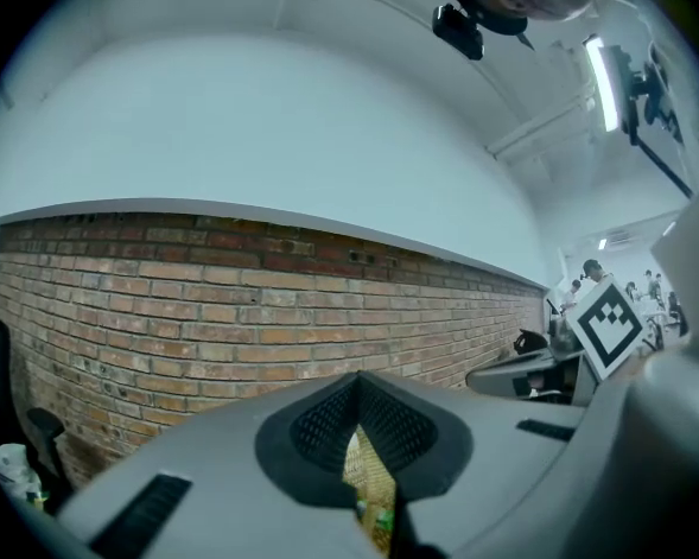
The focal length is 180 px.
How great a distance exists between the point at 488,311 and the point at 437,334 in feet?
1.985

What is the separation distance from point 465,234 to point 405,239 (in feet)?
1.461

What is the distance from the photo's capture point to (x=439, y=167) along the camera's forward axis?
828 millimetres

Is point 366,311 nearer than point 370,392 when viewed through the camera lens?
No

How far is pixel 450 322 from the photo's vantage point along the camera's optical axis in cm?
85.8

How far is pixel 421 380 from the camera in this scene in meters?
0.726

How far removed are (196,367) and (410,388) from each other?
630 millimetres

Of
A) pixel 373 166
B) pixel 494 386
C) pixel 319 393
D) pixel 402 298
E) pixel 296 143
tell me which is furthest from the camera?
pixel 402 298

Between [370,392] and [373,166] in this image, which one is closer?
[370,392]

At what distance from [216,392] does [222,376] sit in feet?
0.186

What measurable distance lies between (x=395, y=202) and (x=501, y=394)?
64.9 cm

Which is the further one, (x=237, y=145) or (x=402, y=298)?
(x=402, y=298)

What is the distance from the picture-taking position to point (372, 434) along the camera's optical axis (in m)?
0.083

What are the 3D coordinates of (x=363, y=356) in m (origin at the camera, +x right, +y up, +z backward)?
(0.052, -0.288, -0.633)

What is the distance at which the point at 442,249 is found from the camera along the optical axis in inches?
28.52

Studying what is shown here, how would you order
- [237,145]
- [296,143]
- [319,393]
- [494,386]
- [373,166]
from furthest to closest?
[373,166] > [296,143] > [237,145] > [494,386] > [319,393]

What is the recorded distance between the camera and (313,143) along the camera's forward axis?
1.739 feet

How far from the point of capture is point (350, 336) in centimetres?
62.7

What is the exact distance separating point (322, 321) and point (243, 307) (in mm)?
255

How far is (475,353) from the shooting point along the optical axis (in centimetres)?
93.2

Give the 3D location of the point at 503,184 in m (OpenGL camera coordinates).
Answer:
(1.566, 0.989, -1.364)

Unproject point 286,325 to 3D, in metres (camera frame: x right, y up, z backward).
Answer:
(-0.202, -0.148, -0.549)

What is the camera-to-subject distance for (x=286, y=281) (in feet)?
1.872
